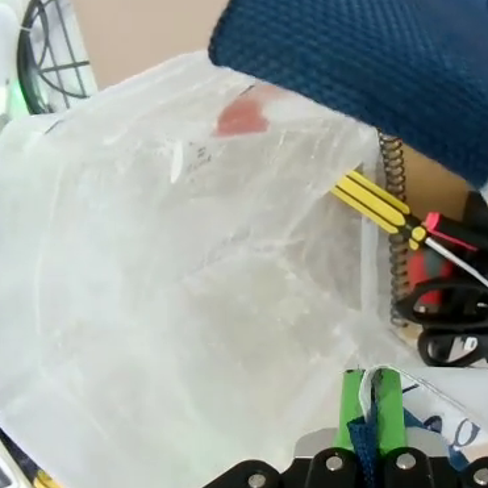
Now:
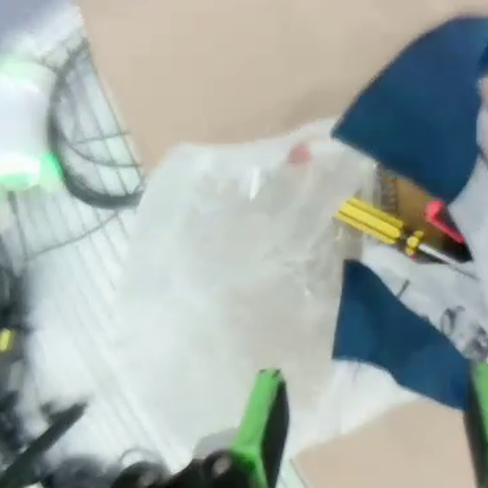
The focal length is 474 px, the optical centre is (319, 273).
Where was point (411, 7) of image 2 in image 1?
out of view
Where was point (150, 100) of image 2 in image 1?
[101, 23]
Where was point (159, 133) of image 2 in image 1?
[109, 62]
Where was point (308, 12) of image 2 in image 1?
out of view
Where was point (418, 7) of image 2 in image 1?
out of view
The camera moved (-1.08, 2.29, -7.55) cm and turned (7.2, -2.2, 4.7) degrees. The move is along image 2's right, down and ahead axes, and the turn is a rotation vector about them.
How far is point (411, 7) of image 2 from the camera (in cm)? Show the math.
In image 1: out of view, so can't triangulate
Estimated depth ≈ 37.3 cm
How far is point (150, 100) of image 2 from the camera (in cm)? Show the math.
In image 1: (101, 23)
Lens distortion: too large to triangulate
Estimated depth ≈ 40.6 cm
